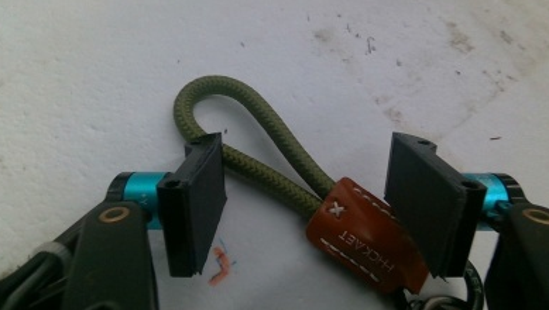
The keychain near (291, 188) lies at a distance from the spot at pixel (425, 112) of about 7.6 centimetres.
Checking the spot at pixel (321, 117) against the spot at pixel (257, 265), the one with less depth is the spot at pixel (257, 265).
From the viewpoint of this photo, the keychain near (291, 188) is 10.6 centimetres away.
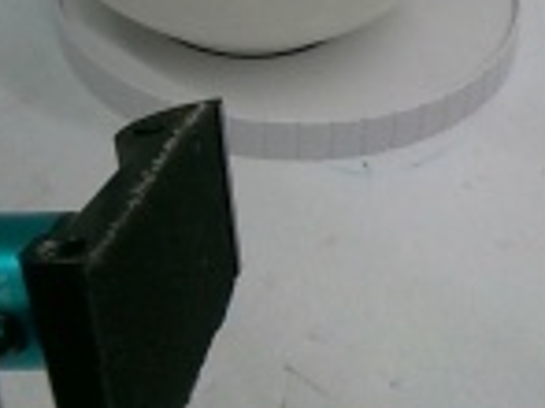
The spot at pixel (520, 387) lies at a distance from the spot at pixel (72, 228) of about 14.4 centimetres.
Checking the spot at pixel (235, 306) against the spot at pixel (50, 242), the one with less depth is the spot at pixel (50, 242).
From the viewpoint of this photo, the spot at pixel (305, 265) is 22.4 centimetres away.
